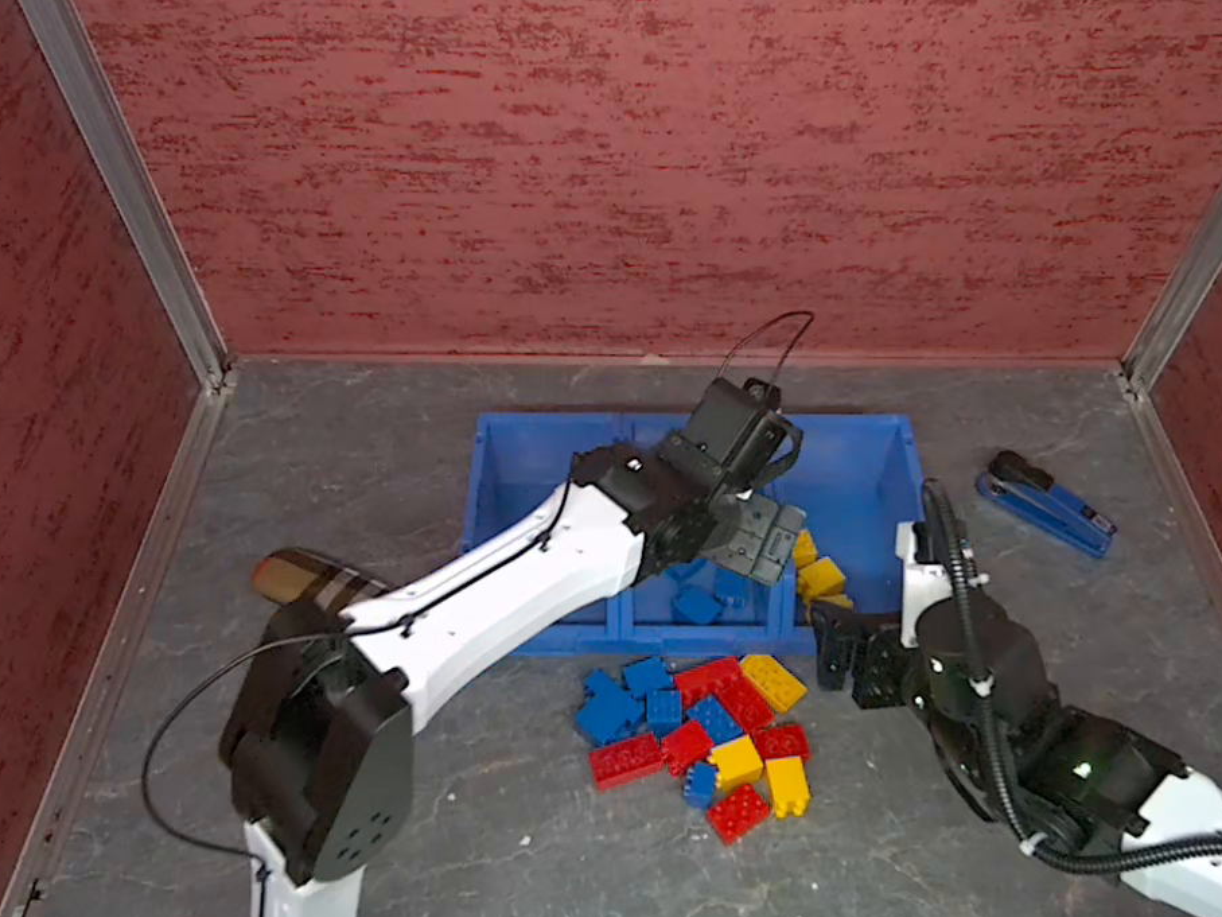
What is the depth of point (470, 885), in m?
0.846
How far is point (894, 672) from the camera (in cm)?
71.3
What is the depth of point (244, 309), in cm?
121.8
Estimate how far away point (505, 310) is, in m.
1.215
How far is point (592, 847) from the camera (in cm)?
86.6
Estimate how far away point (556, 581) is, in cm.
55.7
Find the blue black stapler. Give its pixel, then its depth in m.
(1024, 492), 1.072 m
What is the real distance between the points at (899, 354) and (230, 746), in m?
0.976
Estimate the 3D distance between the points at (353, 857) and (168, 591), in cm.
63.2
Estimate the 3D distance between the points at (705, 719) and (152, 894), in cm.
50.4
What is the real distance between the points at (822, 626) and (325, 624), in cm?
38.6
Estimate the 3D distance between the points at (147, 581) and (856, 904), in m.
0.814
